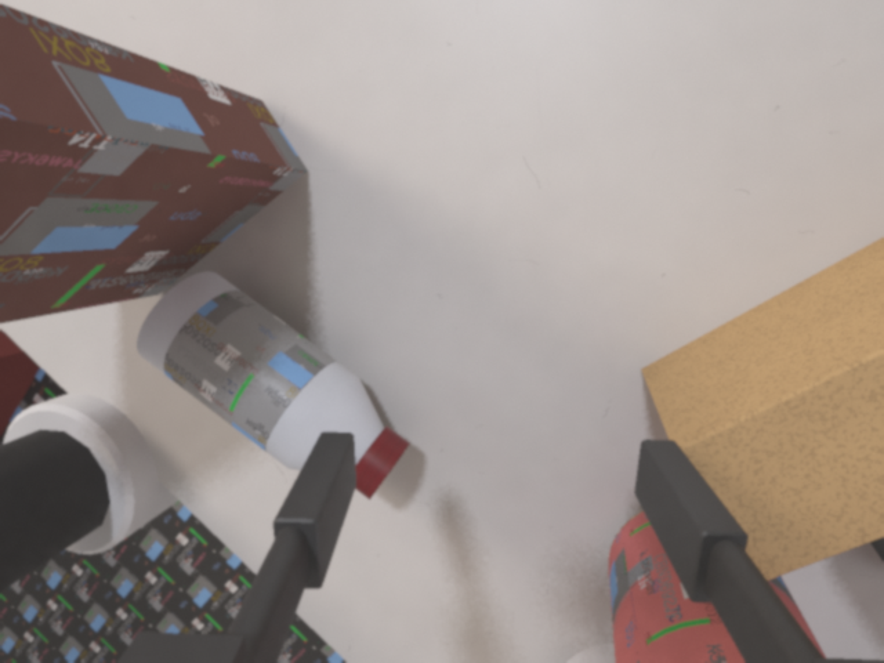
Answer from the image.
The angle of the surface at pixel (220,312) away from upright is 33 deg.
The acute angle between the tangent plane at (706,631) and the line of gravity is 0 deg.
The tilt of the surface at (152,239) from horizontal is 90 deg.
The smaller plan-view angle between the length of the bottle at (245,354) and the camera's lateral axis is 33 deg.
